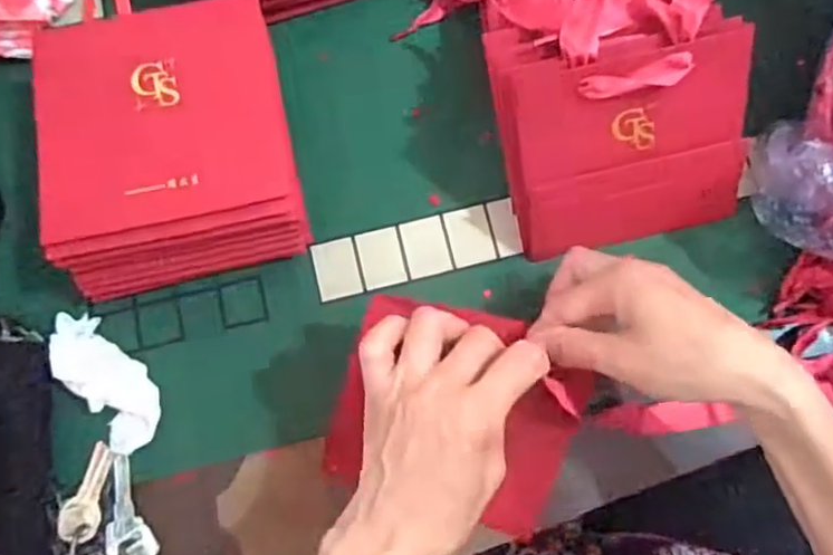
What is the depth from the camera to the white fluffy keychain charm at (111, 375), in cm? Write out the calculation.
Edge pixels: (56, 316), (153, 438)
Real size parallel to the image plane ≈ 10.1 cm
Apparent size = √((153 - 56)² + (438 - 316)²) = 156 px
Focal length ≈ 690 px
Depth = focal length × real size / apparent size = 690 × 10.1 / 156 = 44.7 cm
